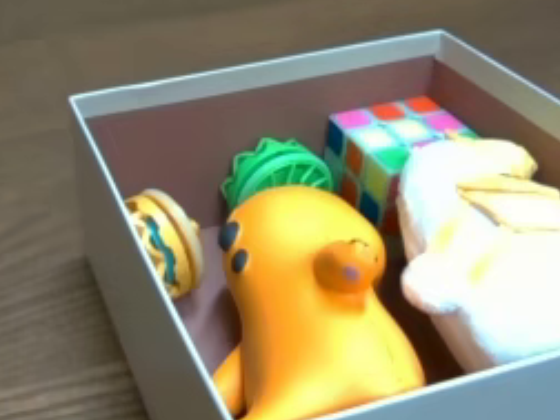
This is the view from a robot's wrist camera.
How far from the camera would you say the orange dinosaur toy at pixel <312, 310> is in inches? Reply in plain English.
Its depth is about 10.1 inches.
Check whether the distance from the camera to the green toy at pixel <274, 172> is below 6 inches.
Nope
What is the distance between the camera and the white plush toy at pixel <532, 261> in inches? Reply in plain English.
Looks like 10.5 inches.
